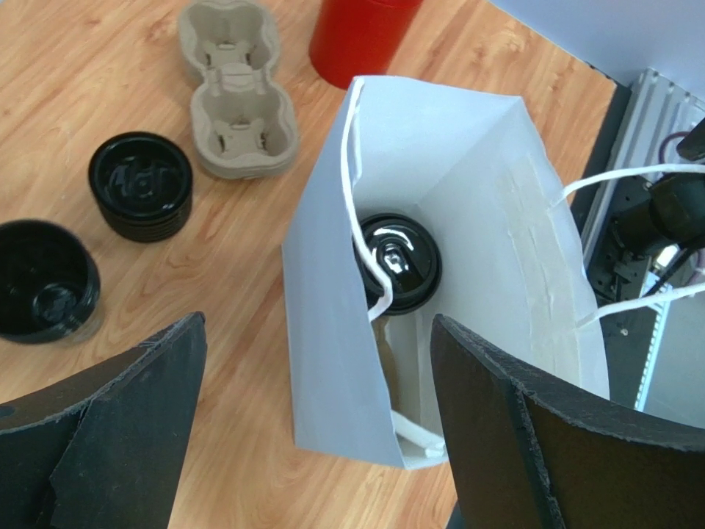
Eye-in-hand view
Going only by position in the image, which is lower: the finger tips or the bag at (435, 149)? the finger tips
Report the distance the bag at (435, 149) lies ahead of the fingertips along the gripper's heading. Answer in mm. 211 mm
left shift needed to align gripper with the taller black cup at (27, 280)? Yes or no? yes
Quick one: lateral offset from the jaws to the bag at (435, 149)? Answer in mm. right: 84 mm
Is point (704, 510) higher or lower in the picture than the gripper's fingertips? lower
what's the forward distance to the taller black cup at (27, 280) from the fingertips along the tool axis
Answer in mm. 164 mm
